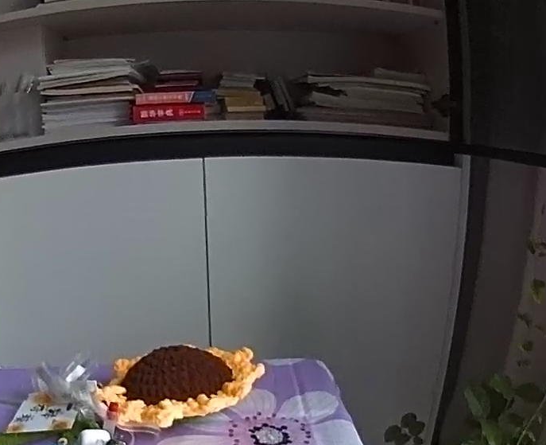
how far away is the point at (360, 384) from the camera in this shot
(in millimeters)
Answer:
1012 millimetres
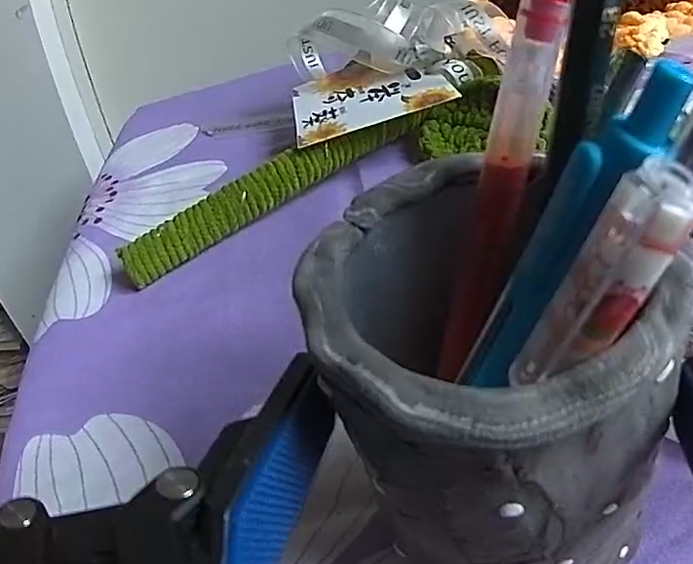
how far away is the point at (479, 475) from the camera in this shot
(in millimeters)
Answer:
83 millimetres
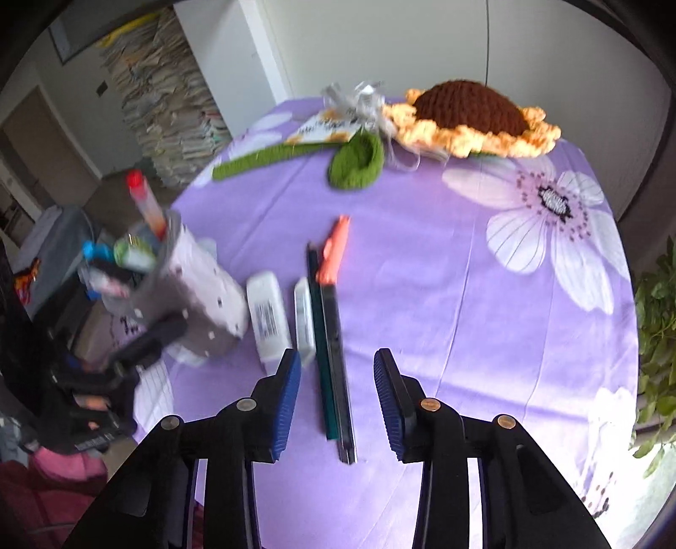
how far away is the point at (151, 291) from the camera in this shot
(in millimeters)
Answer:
106 millimetres
